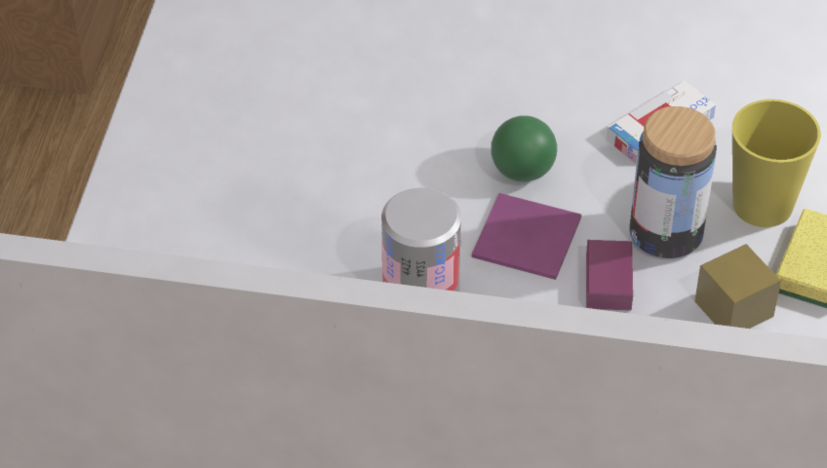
Depth to the block at column 609, row 275, please. Round it. Reply in plain English.
=> The block at column 609, row 275 sits about 7 ft away.
Camera-wise, the ball at column 524, row 148 or pixel column 62, row 263, which is closer? Reply in plain English.
=> Pixel column 62, row 263 sits closer.
i need the depth for the jar at column 673, row 181
Round it. Reply in plain English.
=> The jar at column 673, row 181 sits about 6 ft away.
